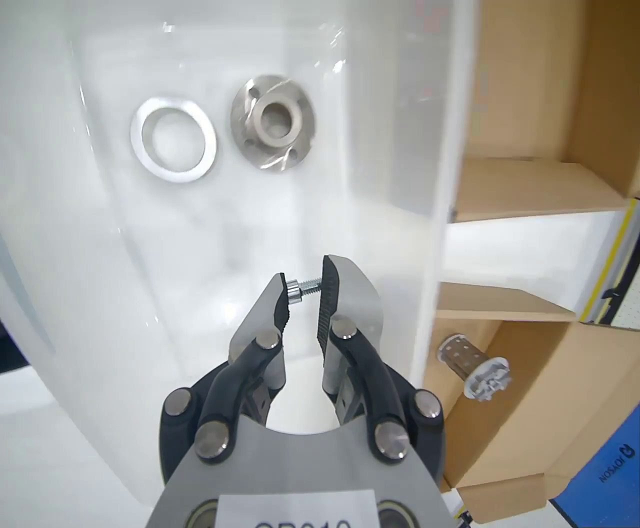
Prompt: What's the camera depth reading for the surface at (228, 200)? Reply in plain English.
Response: The camera is 0.178 metres from the surface at (228, 200).

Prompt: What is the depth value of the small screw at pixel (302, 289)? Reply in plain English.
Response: Estimated at 0.120 metres.

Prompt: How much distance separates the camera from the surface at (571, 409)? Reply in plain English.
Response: Its depth is about 0.293 metres.

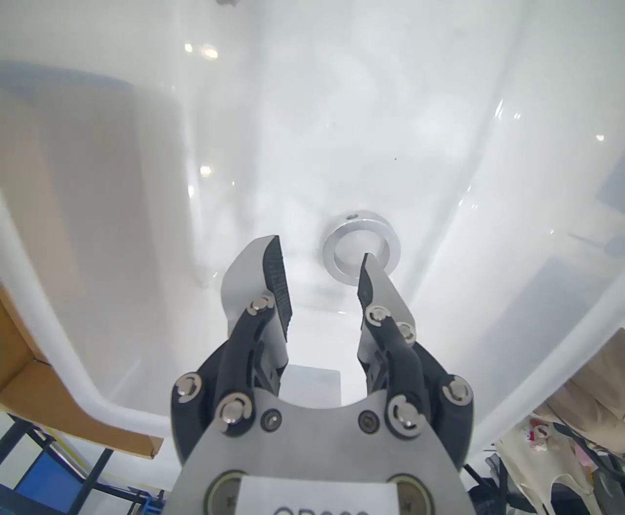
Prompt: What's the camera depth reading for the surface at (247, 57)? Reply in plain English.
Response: The camera is 0.111 metres from the surface at (247, 57).

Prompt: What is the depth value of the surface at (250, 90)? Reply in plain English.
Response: Estimated at 0.118 metres.

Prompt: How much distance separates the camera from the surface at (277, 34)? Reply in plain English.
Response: Its depth is about 0.105 metres.

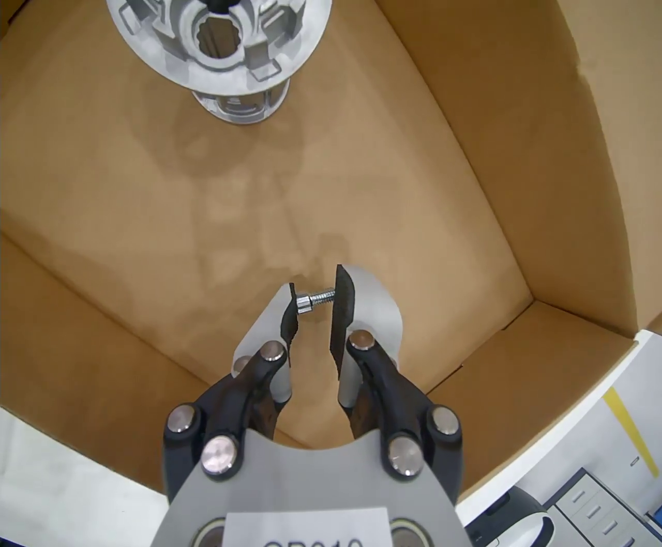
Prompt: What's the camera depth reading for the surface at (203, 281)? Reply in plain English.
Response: The camera is 0.138 metres from the surface at (203, 281).

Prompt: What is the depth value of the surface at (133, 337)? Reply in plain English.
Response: Estimated at 0.139 metres.

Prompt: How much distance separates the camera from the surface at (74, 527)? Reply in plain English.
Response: Its depth is about 0.170 metres.

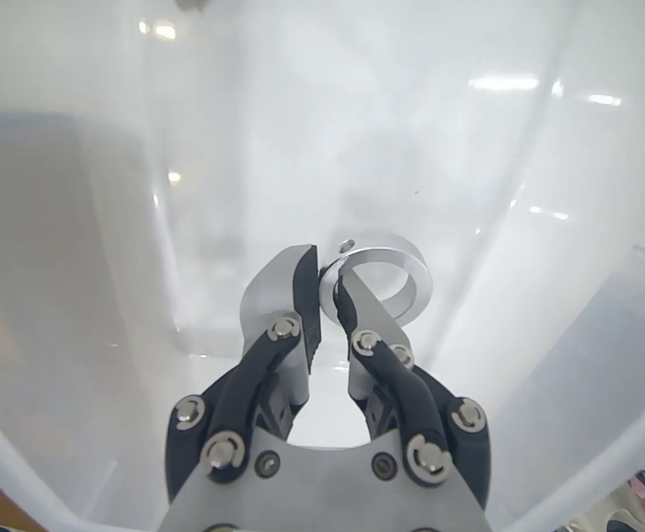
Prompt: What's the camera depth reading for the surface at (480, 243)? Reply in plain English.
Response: The camera is 0.149 metres from the surface at (480, 243).

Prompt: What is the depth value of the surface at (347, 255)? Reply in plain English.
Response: Estimated at 0.129 metres.

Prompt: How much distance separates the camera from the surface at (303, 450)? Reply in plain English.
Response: Its depth is about 0.060 metres.

